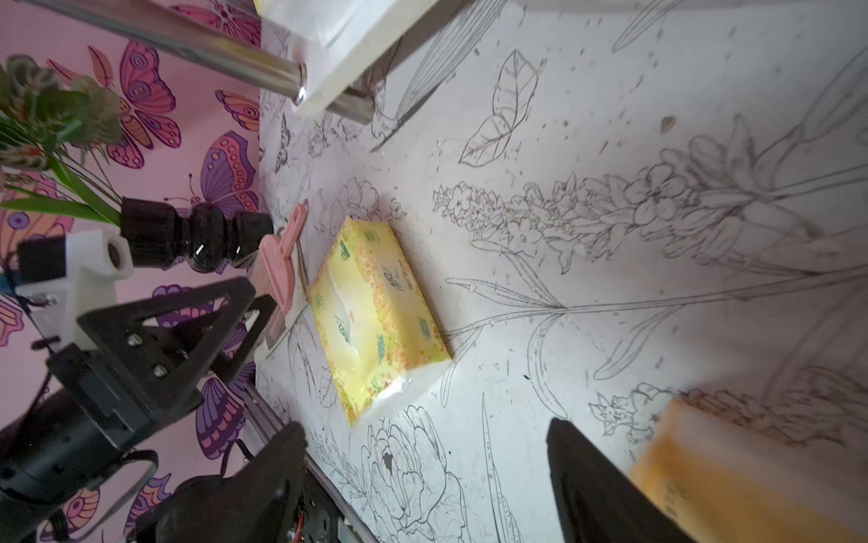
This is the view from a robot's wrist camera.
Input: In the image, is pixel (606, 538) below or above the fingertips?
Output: below
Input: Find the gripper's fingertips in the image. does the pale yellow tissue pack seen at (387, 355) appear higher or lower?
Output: higher
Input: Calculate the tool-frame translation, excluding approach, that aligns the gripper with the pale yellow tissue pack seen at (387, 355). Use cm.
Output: 2.7 to the left, 5.1 down
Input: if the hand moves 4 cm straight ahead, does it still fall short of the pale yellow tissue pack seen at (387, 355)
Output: yes
